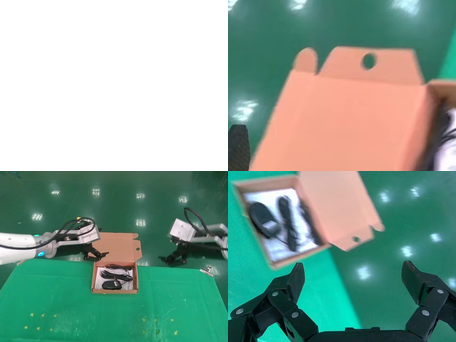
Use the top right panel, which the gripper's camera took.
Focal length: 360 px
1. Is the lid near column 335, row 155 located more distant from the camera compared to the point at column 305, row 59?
No.
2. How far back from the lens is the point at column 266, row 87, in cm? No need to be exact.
Approximately 65 cm.
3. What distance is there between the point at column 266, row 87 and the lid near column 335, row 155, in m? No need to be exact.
Approximately 0.23 m.
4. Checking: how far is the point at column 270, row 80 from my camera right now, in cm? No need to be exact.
Approximately 65 cm.
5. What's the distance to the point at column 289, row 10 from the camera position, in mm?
Approximately 710 mm.
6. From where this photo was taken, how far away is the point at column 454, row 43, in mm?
Approximately 499 mm.
